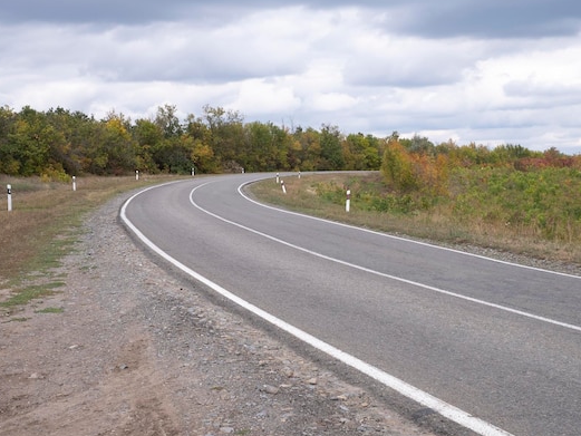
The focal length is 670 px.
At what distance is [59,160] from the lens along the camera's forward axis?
184 feet

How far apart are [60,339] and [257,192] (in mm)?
30083

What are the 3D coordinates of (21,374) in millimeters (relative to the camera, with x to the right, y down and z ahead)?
(-2585, 1502, 6474)

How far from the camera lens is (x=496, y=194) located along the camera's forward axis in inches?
1887

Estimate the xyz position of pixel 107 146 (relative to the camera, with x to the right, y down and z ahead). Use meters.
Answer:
(-17.77, -6.93, 65.43)

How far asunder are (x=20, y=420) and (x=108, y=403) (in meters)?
0.68

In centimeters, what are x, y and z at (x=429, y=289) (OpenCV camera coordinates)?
(213, 109, 1030)

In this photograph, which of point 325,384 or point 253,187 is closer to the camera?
point 325,384

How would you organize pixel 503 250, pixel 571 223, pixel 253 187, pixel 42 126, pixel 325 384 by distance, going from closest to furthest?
pixel 325 384 → pixel 503 250 → pixel 571 223 → pixel 253 187 → pixel 42 126

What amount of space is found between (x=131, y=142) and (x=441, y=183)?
114 feet

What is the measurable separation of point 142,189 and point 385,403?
36.9 meters

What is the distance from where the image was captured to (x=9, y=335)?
26.1 feet

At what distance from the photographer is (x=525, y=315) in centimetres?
850

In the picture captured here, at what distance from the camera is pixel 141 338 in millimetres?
7599

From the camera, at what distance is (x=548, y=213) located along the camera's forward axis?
35681mm

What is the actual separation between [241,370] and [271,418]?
1.23 metres

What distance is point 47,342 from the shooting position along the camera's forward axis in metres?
7.57

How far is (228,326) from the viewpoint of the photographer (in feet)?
26.5

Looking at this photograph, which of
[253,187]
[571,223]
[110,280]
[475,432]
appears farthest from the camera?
[253,187]

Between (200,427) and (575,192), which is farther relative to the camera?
(575,192)

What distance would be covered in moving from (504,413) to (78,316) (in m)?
5.80

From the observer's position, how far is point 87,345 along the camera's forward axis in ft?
24.4
